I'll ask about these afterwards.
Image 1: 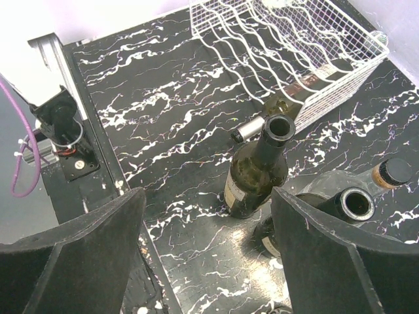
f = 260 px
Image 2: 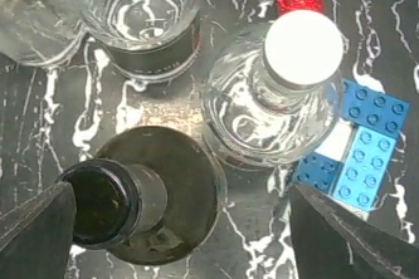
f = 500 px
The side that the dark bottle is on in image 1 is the right.
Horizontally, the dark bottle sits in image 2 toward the left.
